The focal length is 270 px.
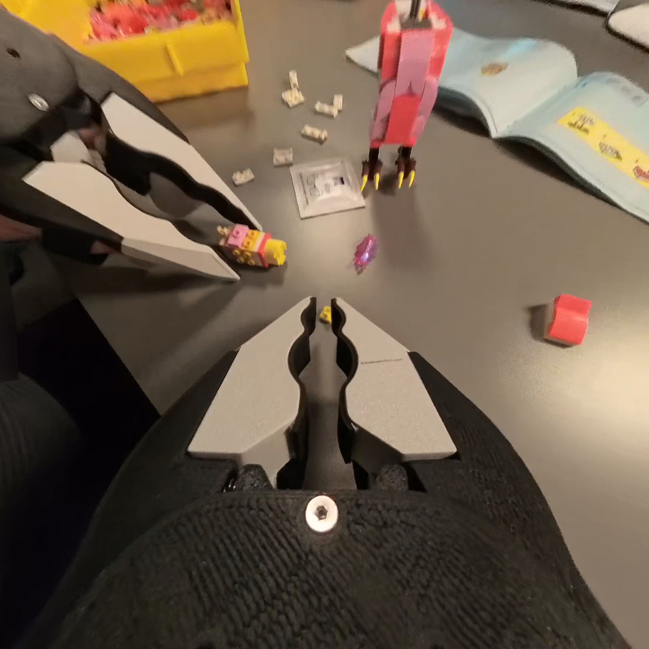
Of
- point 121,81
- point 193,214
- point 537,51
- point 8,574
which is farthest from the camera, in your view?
point 537,51

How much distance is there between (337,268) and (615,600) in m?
0.202

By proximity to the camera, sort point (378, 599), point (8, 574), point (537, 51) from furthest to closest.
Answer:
point (537, 51)
point (8, 574)
point (378, 599)

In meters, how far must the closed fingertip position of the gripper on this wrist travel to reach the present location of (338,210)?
0.090

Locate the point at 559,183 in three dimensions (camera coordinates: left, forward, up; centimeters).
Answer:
(-17.8, 20.6, 10.7)

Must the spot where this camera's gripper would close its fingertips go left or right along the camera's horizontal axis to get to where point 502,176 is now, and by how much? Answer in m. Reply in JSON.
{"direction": "right", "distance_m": 0.139}

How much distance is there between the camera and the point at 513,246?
18.6 cm

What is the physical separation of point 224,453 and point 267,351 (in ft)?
0.126

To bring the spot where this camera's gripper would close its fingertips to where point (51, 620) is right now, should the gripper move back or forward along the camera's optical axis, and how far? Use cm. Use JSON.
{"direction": "back", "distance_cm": 11.2}

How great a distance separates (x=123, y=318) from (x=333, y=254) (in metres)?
0.146

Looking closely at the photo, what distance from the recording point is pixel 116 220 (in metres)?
0.137

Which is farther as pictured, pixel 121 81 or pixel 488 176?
pixel 488 176

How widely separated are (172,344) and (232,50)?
264 millimetres

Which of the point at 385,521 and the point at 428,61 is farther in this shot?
the point at 428,61

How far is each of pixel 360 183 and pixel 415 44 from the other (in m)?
0.088

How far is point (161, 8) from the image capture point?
0.340 m

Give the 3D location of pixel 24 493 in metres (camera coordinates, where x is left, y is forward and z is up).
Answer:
(0.156, 0.142, -0.088)

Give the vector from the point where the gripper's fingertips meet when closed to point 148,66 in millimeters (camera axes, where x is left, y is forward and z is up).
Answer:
(153, 84, 212)

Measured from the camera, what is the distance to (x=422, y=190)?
21.1 cm

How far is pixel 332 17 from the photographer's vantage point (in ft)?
1.089

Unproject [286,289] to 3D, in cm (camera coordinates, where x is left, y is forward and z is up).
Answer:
(2.5, 18.1, 2.3)

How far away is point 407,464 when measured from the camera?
63 mm

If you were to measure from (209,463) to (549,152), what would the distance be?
0.292 m

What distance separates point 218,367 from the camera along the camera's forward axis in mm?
89

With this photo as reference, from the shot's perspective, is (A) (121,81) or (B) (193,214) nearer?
(A) (121,81)

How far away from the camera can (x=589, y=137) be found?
21.2cm

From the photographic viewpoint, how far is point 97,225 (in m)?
0.132
